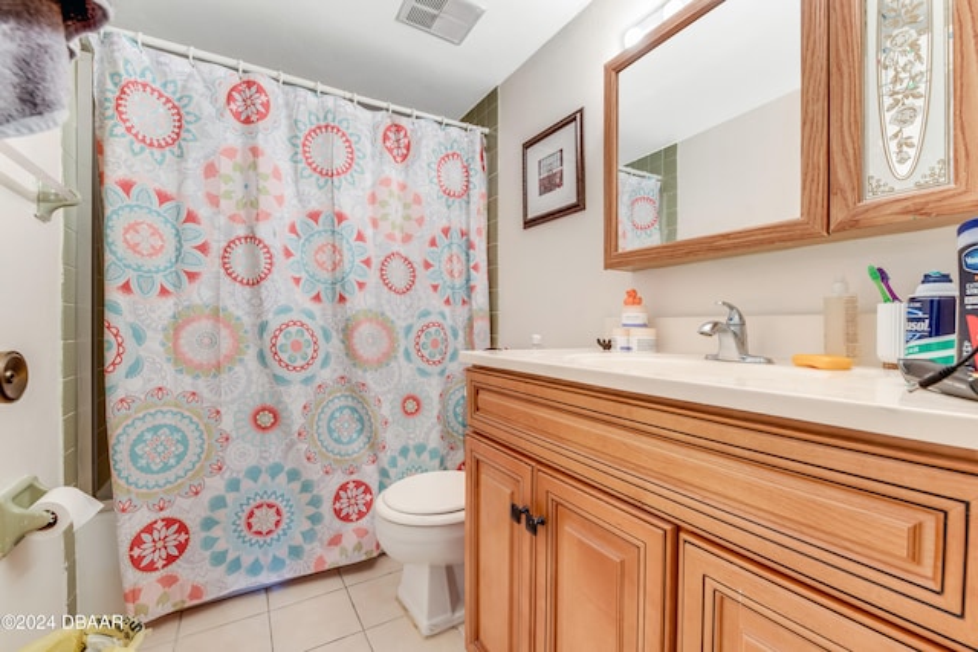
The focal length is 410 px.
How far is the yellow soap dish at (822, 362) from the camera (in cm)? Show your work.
Edges: (791, 360), (853, 364)
True size across the line of sight ~ 11.7 cm
Size in pixels = sqrt((853 - 791)**2 + (364 - 360)**2) = 62 px
Depth = focal length * true size / size in pixels = 410 * 11.7 / 62 = 77.4 cm
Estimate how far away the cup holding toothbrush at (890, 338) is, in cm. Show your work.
Edges: (890, 302), (890, 368)
True size across the line of sight ~ 11.6 cm
Size in pixels = 368 - 302 = 66 px
Depth = focal length * true size / size in pixels = 410 * 11.6 / 66 = 72.1 cm
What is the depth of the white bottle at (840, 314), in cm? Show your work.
Edges: (841, 277), (842, 356)
True size across the line of sight ~ 15.8 cm
Size in pixels = sqrt((842 - 841)**2 + (356 - 277)**2) = 79 px
Depth = focal length * true size / size in pixels = 410 * 15.8 / 79 = 82.0 cm
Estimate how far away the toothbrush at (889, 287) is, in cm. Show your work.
Edges: (879, 267), (896, 301)
True size across the line of sight ~ 6.9 cm
Size in pixels = sqrt((896 - 879)**2 + (301 - 267)**2) = 38 px
Depth = focal length * true size / size in pixels = 410 * 6.9 / 38 = 74.4 cm
